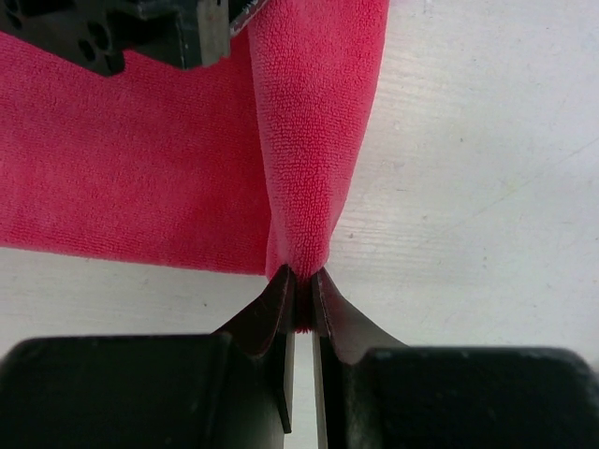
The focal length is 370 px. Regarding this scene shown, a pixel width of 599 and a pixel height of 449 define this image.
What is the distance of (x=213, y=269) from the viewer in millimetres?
182

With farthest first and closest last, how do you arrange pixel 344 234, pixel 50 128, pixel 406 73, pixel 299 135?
1. pixel 344 234
2. pixel 406 73
3. pixel 50 128
4. pixel 299 135

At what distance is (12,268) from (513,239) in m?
0.264

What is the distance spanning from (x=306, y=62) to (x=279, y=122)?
0.023 m

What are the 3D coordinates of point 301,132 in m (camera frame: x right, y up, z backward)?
(-0.002, 0.033, -0.122)

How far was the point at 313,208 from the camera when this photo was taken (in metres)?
0.122

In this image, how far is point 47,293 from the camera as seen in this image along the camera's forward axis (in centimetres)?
18.7

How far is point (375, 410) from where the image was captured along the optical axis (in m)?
0.031

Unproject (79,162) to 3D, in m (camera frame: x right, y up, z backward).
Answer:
(-0.096, 0.029, -0.154)

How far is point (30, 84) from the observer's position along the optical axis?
0.141 meters

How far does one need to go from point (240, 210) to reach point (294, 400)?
0.416 feet

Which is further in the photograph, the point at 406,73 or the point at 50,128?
the point at 406,73

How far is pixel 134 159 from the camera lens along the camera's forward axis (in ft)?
0.515

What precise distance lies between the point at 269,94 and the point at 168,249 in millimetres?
90

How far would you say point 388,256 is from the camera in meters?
0.200

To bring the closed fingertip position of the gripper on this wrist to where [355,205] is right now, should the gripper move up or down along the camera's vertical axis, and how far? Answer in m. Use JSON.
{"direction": "up", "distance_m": 0.031}

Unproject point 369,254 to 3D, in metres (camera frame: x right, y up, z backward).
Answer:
(0.033, -0.013, -0.198)

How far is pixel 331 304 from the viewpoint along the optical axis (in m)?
0.101

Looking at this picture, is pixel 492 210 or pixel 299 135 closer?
pixel 299 135

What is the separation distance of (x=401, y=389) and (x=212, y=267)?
15.9 cm

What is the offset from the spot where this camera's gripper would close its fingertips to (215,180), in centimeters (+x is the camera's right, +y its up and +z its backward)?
(-3.9, 4.0, -1.5)

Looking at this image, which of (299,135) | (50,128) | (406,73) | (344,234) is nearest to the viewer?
(299,135)

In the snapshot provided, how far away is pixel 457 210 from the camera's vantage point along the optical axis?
0.196 metres

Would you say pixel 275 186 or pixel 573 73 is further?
pixel 573 73

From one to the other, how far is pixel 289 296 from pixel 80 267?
0.435 ft

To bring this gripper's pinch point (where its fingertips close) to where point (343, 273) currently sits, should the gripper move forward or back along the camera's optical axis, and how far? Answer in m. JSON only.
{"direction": "forward", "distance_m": 0.051}

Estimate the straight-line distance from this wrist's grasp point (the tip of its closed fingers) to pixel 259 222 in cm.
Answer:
3.9
